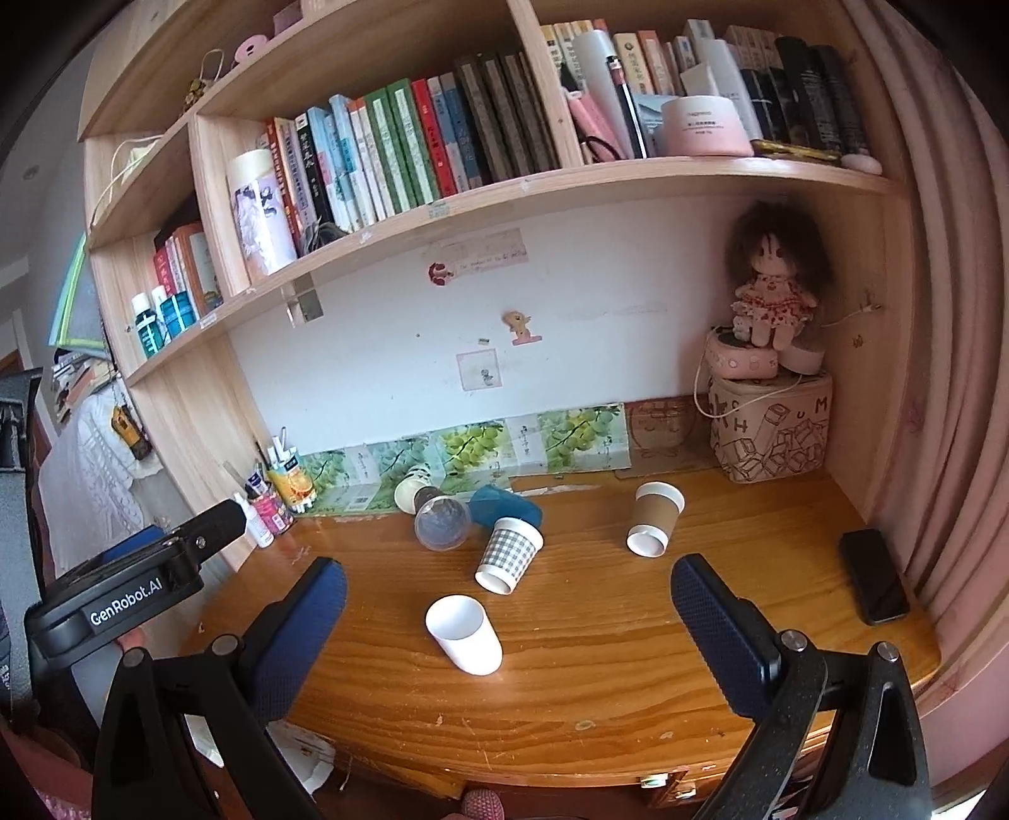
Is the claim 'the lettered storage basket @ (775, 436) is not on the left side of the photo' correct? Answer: Yes.
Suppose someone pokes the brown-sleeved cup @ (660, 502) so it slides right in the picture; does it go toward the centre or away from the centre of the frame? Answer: Away from the centre.
